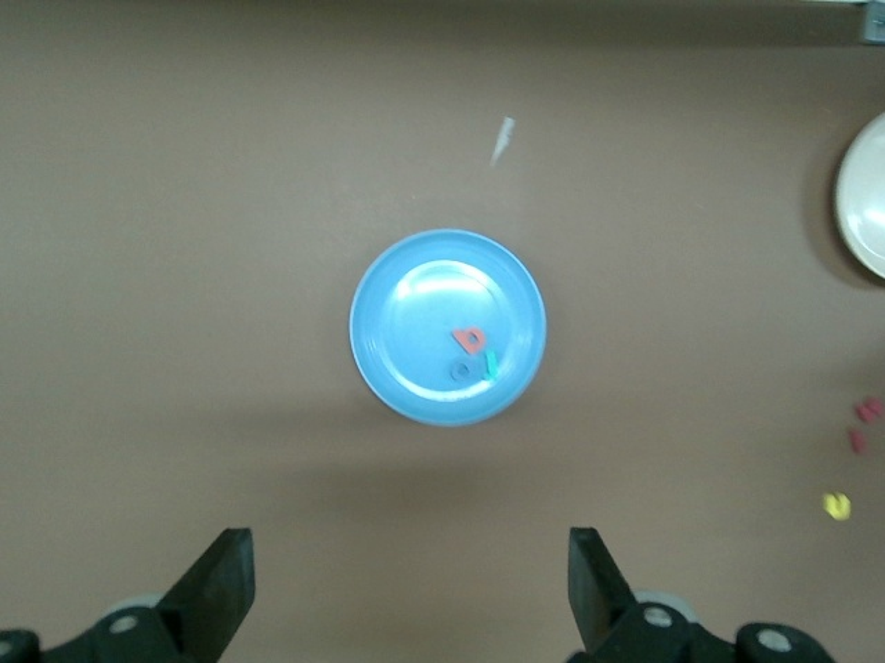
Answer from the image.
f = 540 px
(1) Which way, and how far, should the hand shift sideways to be centered on the blue plate at (447, 311)?
Solution: right by 1.0 centimeters
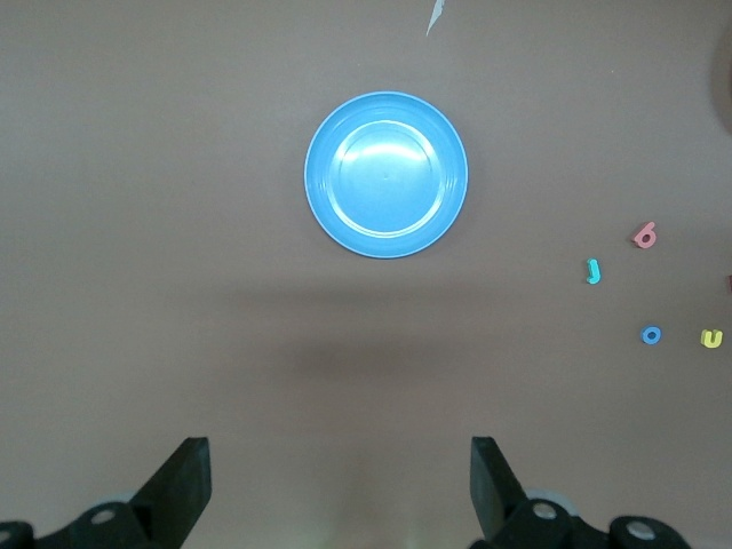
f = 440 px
(2) Which way, and how far, should the hand shift sideways to be centered on the blue plate at (384, 162)?
[A] right by 2.9 centimeters
[B] left by 2.9 centimeters
Solution: A
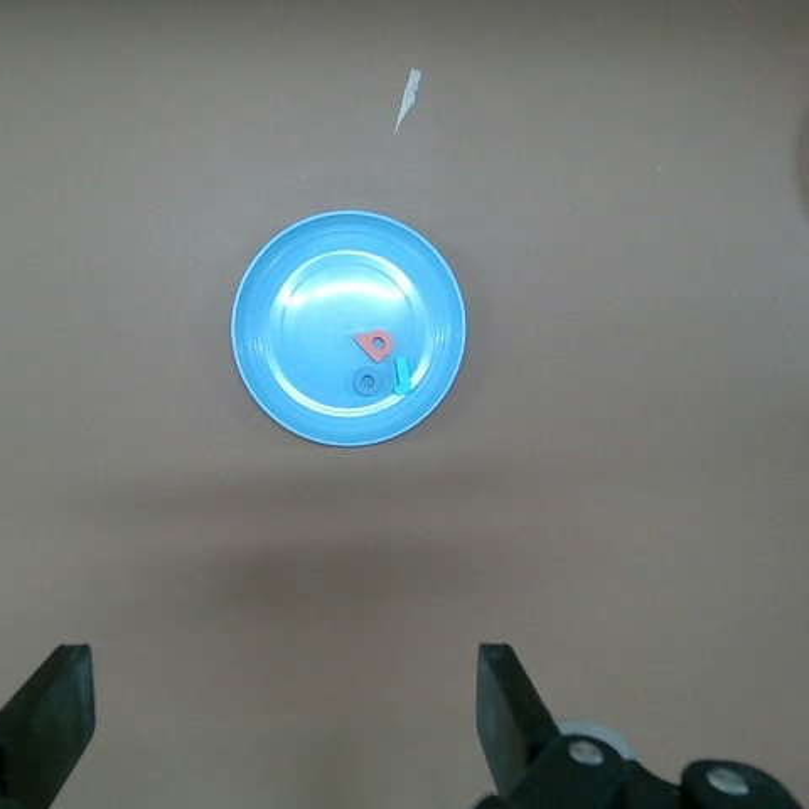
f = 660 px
(3) Which way, and how far, should the hand shift sideways to be centered on the blue plate at (348, 327)?
[A] right by 2.6 centimeters
[B] left by 2.6 centimeters
Solution: A
